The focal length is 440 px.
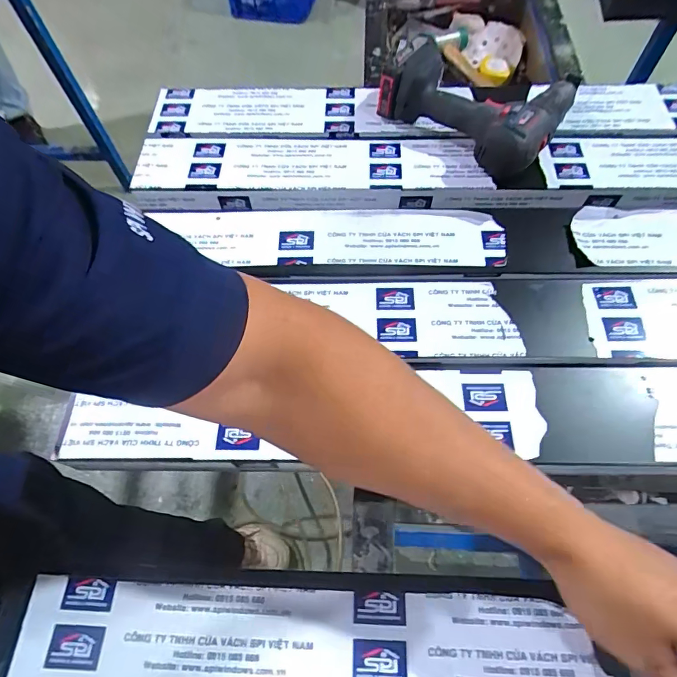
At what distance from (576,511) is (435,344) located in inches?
8.73

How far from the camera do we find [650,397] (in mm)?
451

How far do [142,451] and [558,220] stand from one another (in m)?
0.54

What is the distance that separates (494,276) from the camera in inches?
20.93

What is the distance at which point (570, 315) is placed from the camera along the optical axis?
492mm

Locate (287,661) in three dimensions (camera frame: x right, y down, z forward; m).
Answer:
(-0.041, 0.259, 0.355)

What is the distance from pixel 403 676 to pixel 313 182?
55.4cm

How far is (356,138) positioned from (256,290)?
47.1 cm

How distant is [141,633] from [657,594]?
1.243 feet

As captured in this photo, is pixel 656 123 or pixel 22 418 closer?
pixel 656 123

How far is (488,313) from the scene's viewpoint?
0.50 metres

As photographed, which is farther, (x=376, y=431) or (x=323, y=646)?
(x=323, y=646)

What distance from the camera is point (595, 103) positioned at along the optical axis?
659 millimetres

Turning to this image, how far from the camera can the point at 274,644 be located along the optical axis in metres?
0.36

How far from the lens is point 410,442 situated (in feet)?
0.89

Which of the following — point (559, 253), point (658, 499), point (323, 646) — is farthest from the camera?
point (559, 253)

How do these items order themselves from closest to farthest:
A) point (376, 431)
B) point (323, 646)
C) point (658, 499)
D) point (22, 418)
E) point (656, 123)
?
1. point (376, 431)
2. point (323, 646)
3. point (658, 499)
4. point (656, 123)
5. point (22, 418)

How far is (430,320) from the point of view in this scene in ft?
1.62

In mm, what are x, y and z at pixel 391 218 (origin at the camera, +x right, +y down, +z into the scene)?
(67, -153, 565)

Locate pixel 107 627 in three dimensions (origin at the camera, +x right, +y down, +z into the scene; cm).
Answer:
(-19.2, 24.0, 36.9)

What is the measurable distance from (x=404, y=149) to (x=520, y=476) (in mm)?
504

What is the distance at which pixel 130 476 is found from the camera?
1302mm
